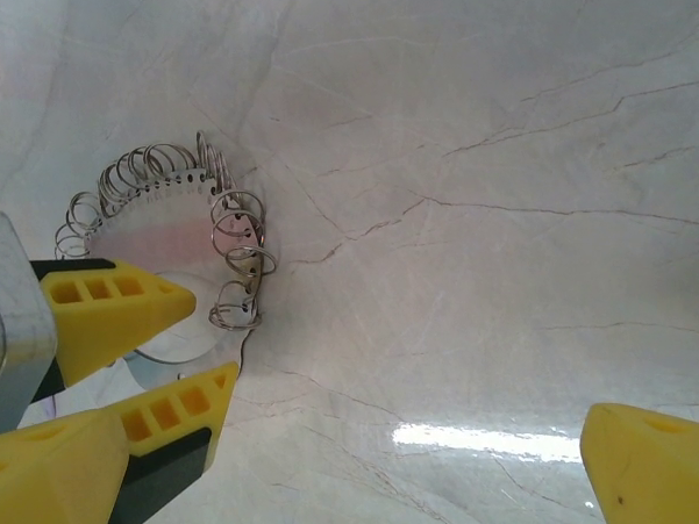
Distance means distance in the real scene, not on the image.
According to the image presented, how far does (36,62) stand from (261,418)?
0.290 meters

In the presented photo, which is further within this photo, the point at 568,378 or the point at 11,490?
the point at 568,378

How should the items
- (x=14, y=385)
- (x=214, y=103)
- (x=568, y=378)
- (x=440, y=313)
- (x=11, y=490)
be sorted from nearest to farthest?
(x=11, y=490)
(x=14, y=385)
(x=568, y=378)
(x=440, y=313)
(x=214, y=103)

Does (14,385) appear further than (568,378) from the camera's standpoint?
No

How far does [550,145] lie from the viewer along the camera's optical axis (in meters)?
0.130

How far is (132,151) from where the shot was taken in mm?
254

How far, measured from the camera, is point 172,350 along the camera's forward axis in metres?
0.256

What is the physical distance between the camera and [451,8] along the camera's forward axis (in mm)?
141

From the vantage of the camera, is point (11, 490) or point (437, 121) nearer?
point (11, 490)

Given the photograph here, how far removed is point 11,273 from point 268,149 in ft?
0.393

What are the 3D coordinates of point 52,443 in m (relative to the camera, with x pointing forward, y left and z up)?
(0.075, 0.049, -0.030)

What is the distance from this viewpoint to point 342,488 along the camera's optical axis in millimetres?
195

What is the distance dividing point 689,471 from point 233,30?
0.689ft

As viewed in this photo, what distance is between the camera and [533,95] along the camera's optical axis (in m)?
0.131

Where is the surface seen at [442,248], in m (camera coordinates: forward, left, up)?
(0.154, -0.031, 0.005)

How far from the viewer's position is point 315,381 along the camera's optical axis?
196 millimetres

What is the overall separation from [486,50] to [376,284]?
0.086m

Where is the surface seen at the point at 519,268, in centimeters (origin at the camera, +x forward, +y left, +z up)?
(14.0, -5.2, -0.2)

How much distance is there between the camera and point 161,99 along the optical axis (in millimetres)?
233

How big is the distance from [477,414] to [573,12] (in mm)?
124

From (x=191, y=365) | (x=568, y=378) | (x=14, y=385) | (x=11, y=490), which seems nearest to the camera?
(x=11, y=490)

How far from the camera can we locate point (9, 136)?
0.352 metres

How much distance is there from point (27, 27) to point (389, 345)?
33.8 centimetres
